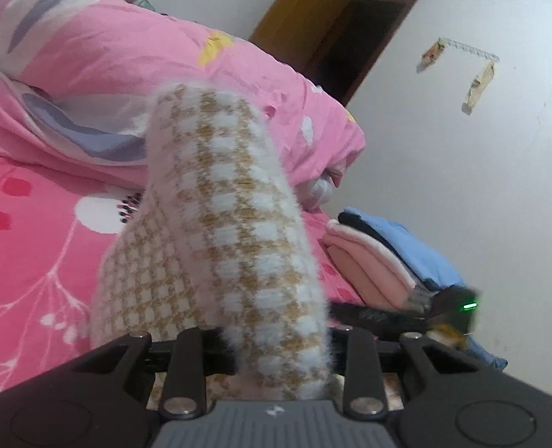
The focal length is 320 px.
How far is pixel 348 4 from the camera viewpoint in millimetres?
2398

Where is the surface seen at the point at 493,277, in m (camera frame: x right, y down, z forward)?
(1.014, 0.238, 1.194)

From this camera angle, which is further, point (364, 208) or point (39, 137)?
point (364, 208)

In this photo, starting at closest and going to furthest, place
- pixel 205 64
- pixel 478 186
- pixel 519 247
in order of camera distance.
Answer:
pixel 205 64
pixel 519 247
pixel 478 186

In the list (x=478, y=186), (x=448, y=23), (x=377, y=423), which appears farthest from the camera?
(x=448, y=23)

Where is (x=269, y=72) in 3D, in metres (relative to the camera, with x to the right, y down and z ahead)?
(-0.015, -0.373, 0.710)

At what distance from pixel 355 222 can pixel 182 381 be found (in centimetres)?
67.6

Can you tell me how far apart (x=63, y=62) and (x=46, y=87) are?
0.166ft

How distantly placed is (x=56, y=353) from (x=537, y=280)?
158.8cm

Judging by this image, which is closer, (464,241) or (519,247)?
(519,247)

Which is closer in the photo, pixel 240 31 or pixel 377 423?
pixel 377 423

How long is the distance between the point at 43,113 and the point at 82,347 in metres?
0.348

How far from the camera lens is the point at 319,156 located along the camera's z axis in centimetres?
85.7

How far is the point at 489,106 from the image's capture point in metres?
1.332

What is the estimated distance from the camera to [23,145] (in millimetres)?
349

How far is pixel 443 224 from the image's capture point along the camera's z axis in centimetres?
145.7

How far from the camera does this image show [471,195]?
136.3 cm

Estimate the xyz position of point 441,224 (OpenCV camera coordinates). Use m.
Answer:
(0.852, -0.004, 1.465)

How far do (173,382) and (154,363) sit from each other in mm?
20

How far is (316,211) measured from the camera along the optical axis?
100.6 cm

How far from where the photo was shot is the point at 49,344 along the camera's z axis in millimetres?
201

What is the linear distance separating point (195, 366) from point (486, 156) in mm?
1712

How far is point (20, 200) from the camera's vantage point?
1.026 feet
